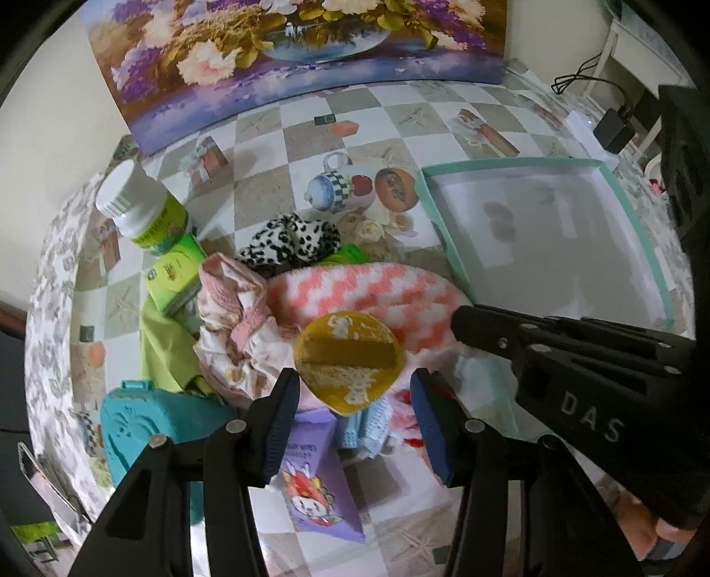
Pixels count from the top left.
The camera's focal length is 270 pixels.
What's the camera's distance to the point at column 415, row 480?
(a) 0.166 metres
(b) 0.104 metres
Answer: (a) 0.166 metres
What's the camera's distance to the leopard-print scrunchie at pixel column 290, row 242?
(a) 0.300 metres
(b) 0.053 metres
(c) 0.169 metres
(d) 0.095 metres
Answer: (c) 0.169 metres
What's the camera's distance to the point at column 514, row 117?
(a) 0.566 metres
(b) 0.262 metres
Answer: (b) 0.262 metres
What's the camera's distance to the point at column 384, row 534?
(a) 0.085 metres
(b) 0.047 metres
(c) 0.152 metres
(d) 0.273 metres
Answer: (c) 0.152 metres
What's the camera's distance to the point at column 365, row 91?
(a) 2.351 metres
(b) 0.283 metres
(c) 1.161 metres
(d) 0.574 metres
Answer: (b) 0.283 metres
What's the camera's distance to the point at column 511, row 187?
(a) 0.087 metres
(b) 0.225 metres
(c) 0.140 metres
(d) 0.360 metres
Answer: (b) 0.225 metres
Range to the point at column 563, row 210?
(a) 0.981 metres
(b) 0.461 metres
(c) 0.217 metres
Answer: (c) 0.217 metres
